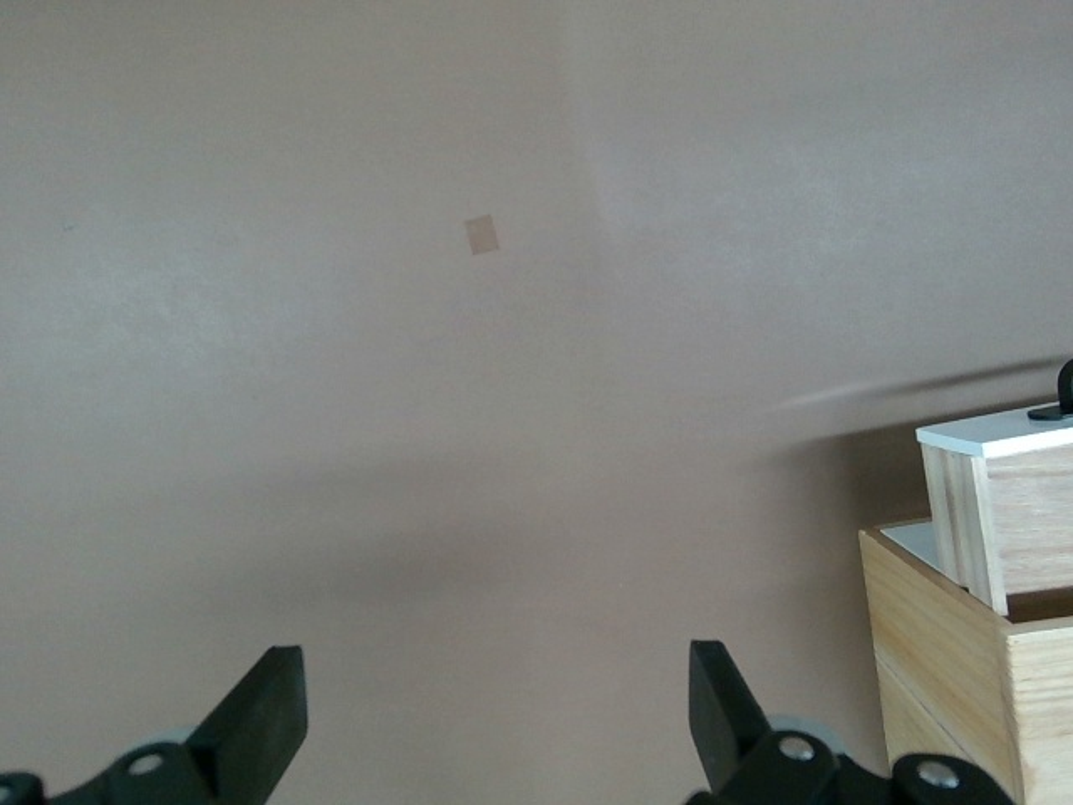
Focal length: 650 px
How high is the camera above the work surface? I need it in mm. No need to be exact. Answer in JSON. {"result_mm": 568}
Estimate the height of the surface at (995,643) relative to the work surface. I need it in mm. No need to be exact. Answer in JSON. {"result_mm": 191}
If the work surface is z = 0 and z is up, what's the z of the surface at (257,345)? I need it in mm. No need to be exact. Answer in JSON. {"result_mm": 0}
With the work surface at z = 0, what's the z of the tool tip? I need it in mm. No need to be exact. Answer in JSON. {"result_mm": 413}
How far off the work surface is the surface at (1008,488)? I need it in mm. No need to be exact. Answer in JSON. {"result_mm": 134}
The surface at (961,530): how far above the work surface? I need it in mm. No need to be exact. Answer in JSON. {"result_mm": 143}
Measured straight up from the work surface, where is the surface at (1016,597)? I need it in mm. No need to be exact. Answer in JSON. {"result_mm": 140}
